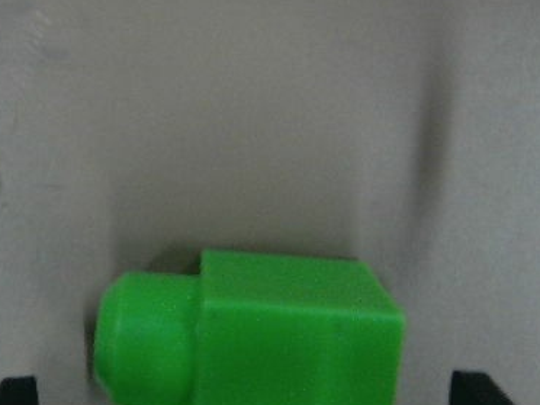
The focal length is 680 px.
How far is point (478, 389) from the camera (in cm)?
13.4
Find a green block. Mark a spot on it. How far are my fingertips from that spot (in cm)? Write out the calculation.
Where the fingertips would meet: pixel (239, 389), depth ≈ 16.0 cm
Green block: pixel (250, 372), depth ≈ 12.5 cm
Ahead = object depth - fingertip depth = 12.5 - 16.0 = -3.5 cm
Right of the fingertips ≈ -0.1 cm
Down from the fingertips ≈ -1.6 cm
Straight-line distance = √(ahead² + right² + down²) = √((-3.5)² + (-0.1)² + (-1.6)²) = 3.8 cm
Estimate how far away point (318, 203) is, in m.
0.154
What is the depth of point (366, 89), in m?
0.150
